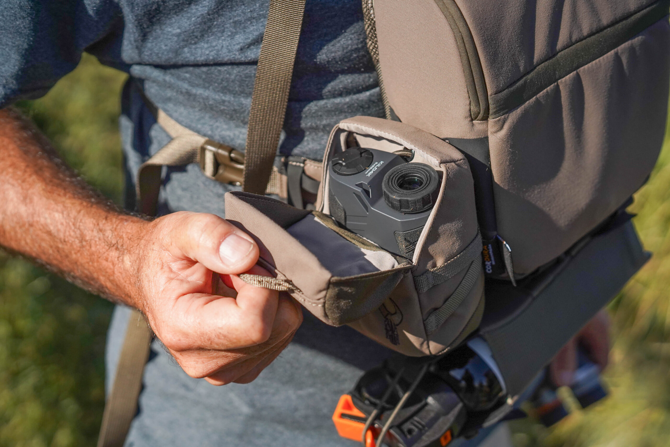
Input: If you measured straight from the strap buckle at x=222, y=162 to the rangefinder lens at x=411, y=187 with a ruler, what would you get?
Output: Straight-line distance, the strap buckle at x=222, y=162 to the rangefinder lens at x=411, y=187: 155 millimetres.
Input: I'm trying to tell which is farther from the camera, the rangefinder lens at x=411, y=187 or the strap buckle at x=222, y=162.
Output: Comparing how far the rangefinder lens at x=411, y=187 and the strap buckle at x=222, y=162 are from the camera, the farther is the strap buckle.
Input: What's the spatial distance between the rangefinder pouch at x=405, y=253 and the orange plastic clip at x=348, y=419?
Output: The real-world distance between the rangefinder pouch at x=405, y=253 and the orange plastic clip at x=348, y=419 is approximately 141 millimetres.
